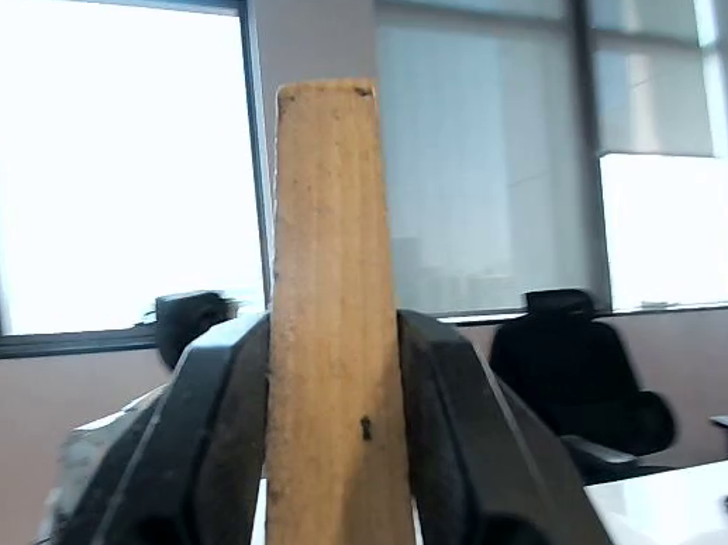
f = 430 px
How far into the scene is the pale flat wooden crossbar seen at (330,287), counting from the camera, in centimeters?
9.1 centimeters
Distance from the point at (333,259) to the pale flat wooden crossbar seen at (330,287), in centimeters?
0.7 centimeters
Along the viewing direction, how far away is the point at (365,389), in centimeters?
8.3 centimeters
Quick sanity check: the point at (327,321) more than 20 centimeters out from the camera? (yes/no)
no
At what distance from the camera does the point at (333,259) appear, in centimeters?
9.4 centimeters
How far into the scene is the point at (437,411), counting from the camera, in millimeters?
64 millimeters
